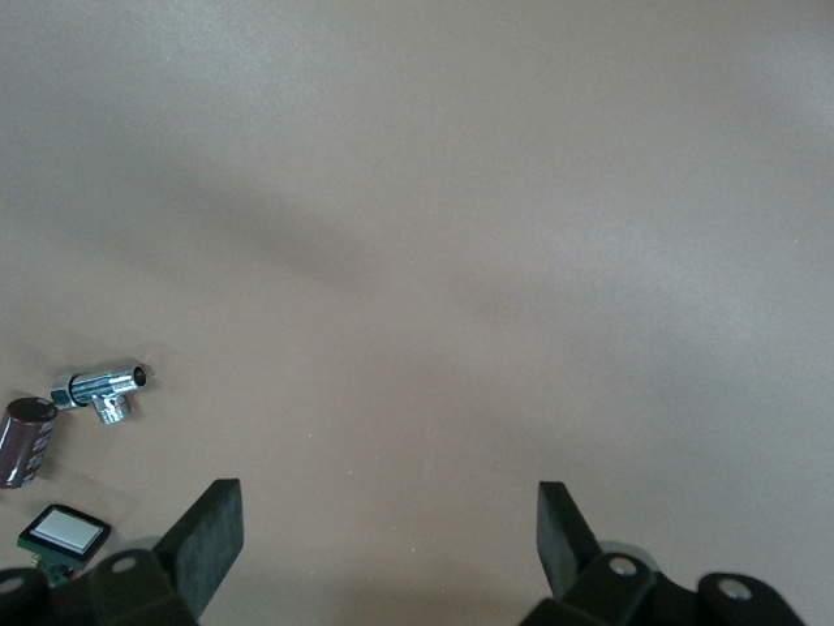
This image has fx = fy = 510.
The jaws are nearer to one of the brown cylinder @ (26, 442) and the small metal fitting @ (106, 386), namely the small metal fitting.
